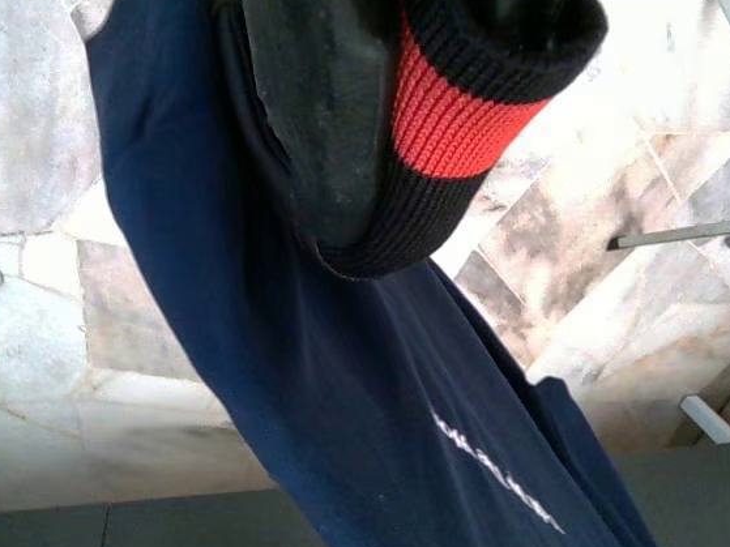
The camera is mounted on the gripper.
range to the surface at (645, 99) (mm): 876
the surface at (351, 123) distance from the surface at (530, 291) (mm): 1044
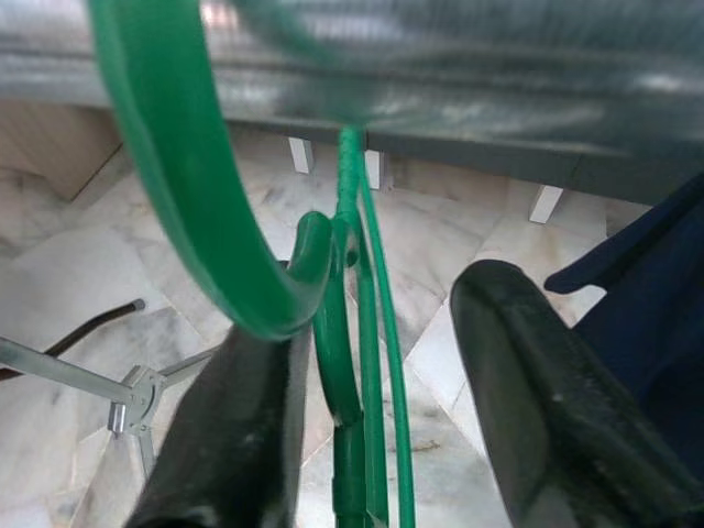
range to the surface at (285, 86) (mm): 76
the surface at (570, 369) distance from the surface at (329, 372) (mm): 51
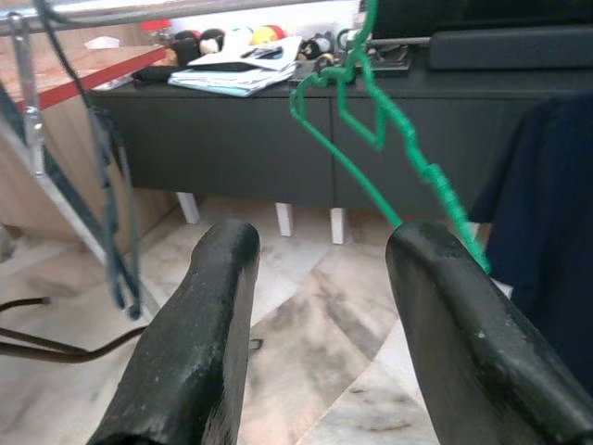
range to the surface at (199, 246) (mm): 89
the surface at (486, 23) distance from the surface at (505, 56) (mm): 145
